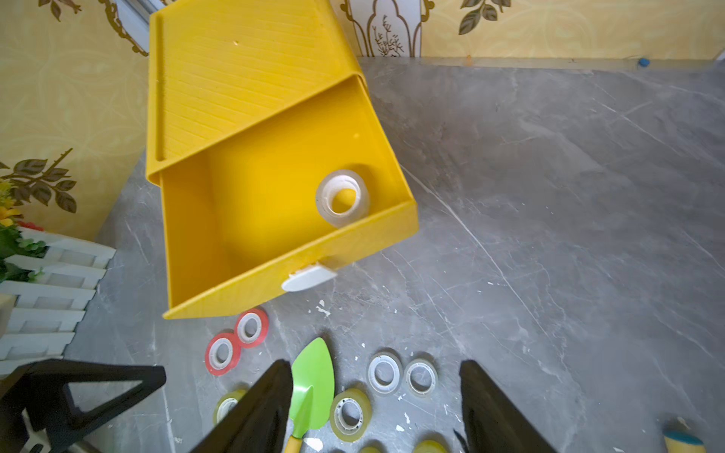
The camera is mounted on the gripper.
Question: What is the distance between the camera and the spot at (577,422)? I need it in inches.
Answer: around 10.8 inches

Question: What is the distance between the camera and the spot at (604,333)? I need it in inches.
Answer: around 11.5 inches

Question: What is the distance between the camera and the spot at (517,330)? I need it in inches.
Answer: around 12.3 inches

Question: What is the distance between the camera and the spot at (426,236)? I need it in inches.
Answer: around 14.6 inches

